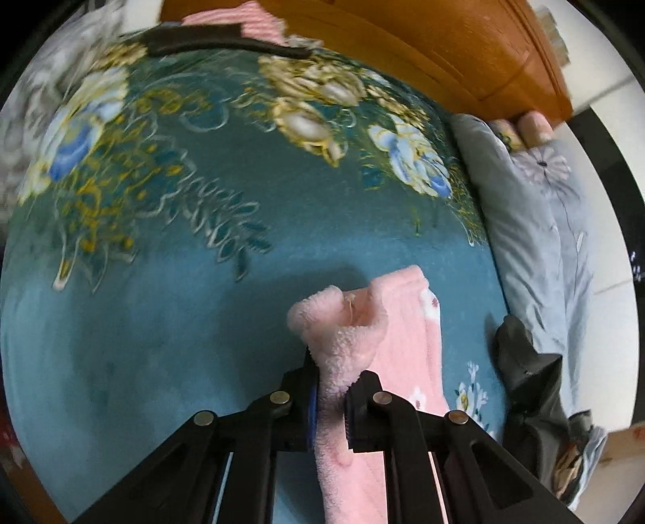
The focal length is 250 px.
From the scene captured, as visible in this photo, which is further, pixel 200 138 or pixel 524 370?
pixel 524 370

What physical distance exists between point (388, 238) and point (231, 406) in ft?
0.759

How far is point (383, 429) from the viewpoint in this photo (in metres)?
0.066

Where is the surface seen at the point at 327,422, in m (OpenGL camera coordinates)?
(0.002, -0.059, -0.091)

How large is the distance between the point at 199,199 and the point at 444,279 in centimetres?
30.1

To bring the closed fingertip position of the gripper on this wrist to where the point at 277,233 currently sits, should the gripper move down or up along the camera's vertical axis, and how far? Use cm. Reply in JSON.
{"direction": "up", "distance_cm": 7.5}

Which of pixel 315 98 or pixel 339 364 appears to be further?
pixel 315 98

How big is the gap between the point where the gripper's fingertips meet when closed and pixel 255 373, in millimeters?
69

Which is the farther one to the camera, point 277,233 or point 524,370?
point 524,370

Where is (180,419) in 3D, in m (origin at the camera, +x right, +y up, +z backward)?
(-0.097, -0.096, -0.130)

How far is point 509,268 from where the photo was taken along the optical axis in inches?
15.43

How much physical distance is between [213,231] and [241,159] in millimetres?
80

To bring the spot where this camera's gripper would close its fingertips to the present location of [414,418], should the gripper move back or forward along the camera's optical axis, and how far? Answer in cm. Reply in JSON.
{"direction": "back", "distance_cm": 6.7}

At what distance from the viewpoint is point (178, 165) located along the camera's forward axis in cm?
17.4

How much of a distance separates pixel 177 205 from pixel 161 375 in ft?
0.421

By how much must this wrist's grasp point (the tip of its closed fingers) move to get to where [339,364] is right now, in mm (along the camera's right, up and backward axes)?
(7, 2, 38)

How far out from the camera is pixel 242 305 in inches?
7.01

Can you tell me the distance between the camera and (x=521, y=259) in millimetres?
378

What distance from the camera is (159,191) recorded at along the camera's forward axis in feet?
0.531

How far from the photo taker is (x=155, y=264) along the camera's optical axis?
0.150 metres

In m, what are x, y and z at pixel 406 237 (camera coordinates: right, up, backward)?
(0.102, 0.052, -0.290)

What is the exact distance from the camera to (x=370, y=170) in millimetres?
294

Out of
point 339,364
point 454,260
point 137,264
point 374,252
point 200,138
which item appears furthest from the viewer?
point 454,260

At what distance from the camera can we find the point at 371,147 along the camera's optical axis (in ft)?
1.019

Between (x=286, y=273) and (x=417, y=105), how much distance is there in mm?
558

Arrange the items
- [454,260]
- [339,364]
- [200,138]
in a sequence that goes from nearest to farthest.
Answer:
[339,364]
[200,138]
[454,260]

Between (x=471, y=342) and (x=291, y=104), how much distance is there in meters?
0.408
